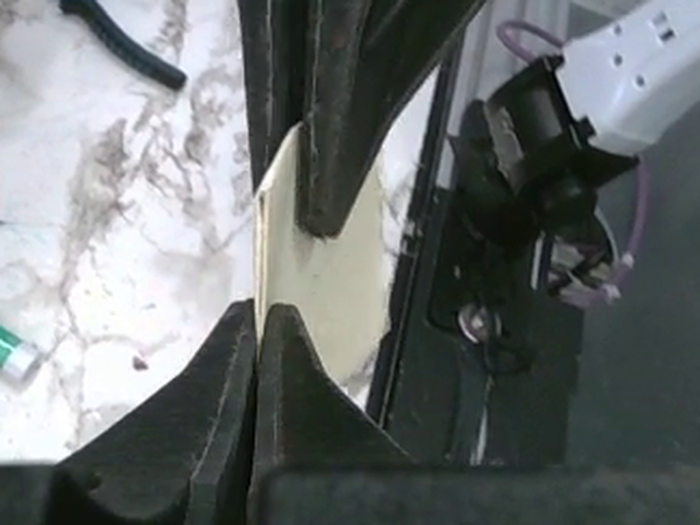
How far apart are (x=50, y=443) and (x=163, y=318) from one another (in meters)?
0.098

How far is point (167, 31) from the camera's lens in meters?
0.605

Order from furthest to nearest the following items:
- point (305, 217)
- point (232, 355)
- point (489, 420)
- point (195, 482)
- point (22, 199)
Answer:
point (489, 420), point (22, 199), point (305, 217), point (232, 355), point (195, 482)

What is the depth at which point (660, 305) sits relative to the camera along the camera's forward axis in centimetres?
65.1

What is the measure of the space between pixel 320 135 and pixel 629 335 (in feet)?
1.697

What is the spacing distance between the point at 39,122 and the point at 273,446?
0.506m

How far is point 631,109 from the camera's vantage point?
1.542 feet

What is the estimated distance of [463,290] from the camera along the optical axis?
593mm

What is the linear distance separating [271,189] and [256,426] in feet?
0.197

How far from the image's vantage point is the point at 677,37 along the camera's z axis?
0.448 m

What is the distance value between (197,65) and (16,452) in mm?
295

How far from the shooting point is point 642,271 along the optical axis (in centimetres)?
65.8

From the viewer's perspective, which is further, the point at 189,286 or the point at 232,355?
the point at 189,286

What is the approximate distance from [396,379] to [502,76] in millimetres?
289

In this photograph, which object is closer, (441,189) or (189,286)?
(189,286)

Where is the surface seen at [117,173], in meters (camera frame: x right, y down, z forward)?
(-0.152, -0.058, 0.544)

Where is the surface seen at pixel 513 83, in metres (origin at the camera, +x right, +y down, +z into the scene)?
(0.100, -0.111, 0.522)

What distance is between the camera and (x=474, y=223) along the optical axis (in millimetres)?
606

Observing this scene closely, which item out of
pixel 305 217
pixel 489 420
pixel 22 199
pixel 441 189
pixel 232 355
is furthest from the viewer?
pixel 441 189

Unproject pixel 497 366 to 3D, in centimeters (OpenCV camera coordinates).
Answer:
(9.8, 6.8, 57.6)

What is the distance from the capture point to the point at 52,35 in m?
0.570

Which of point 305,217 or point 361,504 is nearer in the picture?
point 361,504

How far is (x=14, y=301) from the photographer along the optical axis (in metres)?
0.486
